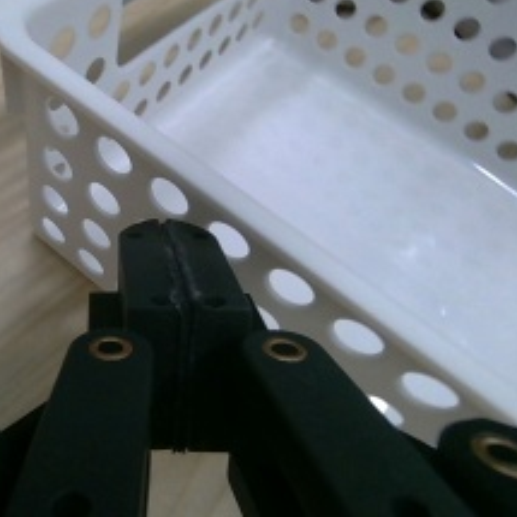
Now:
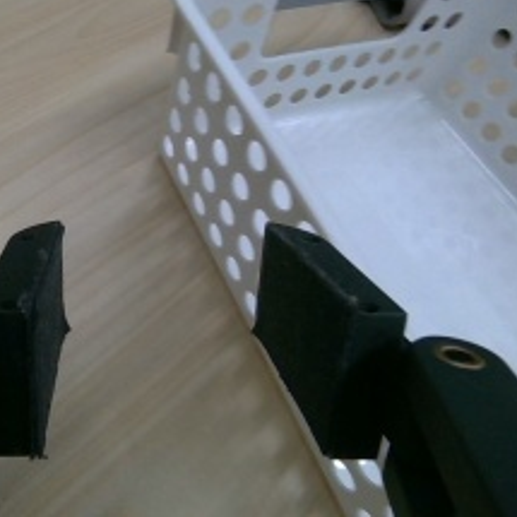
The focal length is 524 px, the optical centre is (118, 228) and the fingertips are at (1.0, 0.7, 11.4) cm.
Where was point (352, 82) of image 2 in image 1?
[209, 53]
